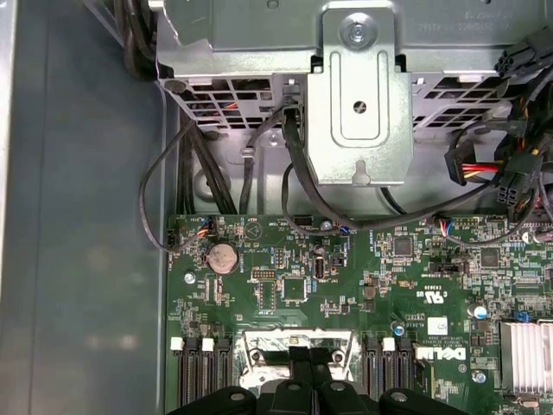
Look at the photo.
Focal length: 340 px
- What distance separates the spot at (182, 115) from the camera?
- 24.5 cm
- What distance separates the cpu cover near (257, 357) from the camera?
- 22.9 cm
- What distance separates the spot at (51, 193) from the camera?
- 12.7 cm
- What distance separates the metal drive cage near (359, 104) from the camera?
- 15.9 cm
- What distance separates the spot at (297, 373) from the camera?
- 12.0 cm
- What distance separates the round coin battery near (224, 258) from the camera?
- 23.1 cm
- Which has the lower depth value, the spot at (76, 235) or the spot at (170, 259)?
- the spot at (76, 235)
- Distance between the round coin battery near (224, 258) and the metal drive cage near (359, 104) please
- 13.2 cm
